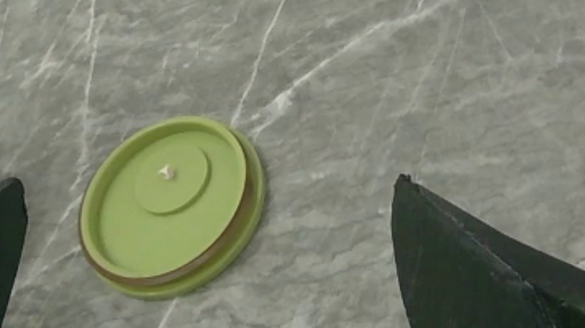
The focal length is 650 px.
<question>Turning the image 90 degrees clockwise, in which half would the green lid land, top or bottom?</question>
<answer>top</answer>
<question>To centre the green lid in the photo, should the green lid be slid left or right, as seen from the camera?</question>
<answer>right</answer>
